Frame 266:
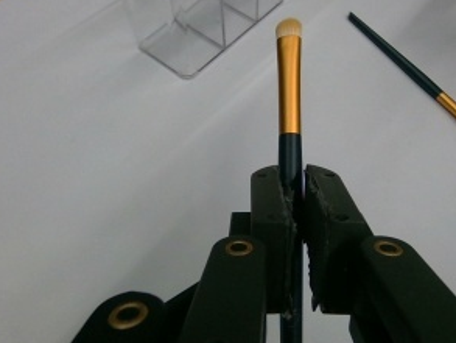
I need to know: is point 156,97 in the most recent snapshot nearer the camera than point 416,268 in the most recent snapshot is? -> no
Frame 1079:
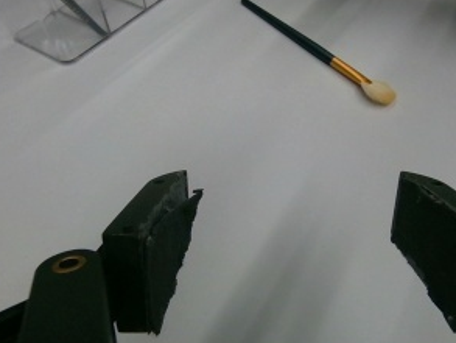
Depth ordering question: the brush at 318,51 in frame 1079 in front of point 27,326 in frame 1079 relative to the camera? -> no
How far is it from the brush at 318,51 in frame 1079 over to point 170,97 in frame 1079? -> 11.8cm
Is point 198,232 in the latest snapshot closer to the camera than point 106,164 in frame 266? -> yes
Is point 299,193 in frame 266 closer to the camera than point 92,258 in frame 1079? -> no
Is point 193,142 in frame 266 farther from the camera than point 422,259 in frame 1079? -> yes
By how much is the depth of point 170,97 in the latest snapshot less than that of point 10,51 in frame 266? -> 5.2cm
